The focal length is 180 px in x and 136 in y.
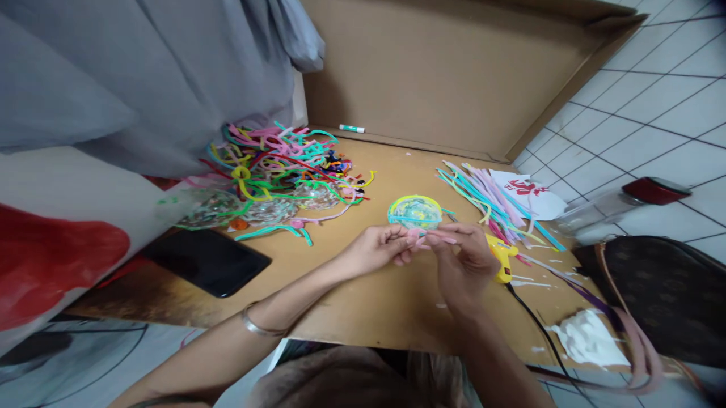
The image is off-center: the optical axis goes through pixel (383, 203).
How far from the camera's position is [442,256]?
0.665ft

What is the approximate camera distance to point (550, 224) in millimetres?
473

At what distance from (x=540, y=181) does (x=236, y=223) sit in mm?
865

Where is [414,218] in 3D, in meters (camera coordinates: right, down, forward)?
(0.054, 0.034, 0.312)

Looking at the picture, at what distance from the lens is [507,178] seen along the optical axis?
622 millimetres

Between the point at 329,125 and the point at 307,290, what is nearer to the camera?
the point at 307,290

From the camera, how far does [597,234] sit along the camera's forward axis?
0.42 metres

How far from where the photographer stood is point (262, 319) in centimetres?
19.0

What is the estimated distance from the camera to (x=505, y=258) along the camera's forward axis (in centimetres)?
34.0

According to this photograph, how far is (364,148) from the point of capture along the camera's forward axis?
655mm

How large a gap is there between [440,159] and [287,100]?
1.649 feet

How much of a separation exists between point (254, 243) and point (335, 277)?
0.21m

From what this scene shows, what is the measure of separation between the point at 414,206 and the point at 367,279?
0.574ft

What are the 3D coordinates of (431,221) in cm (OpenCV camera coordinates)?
(8.6, 4.0, 31.5)

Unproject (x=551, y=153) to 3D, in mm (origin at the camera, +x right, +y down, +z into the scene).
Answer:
(553, -219, 582)

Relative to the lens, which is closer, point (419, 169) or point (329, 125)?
point (419, 169)

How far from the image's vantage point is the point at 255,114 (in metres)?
0.39

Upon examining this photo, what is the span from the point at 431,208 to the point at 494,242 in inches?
6.86

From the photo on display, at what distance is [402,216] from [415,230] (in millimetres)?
74

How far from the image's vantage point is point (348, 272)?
8.07 inches

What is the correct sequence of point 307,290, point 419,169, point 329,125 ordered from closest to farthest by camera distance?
point 307,290 → point 419,169 → point 329,125

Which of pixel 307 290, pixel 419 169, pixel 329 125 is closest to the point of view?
pixel 307 290
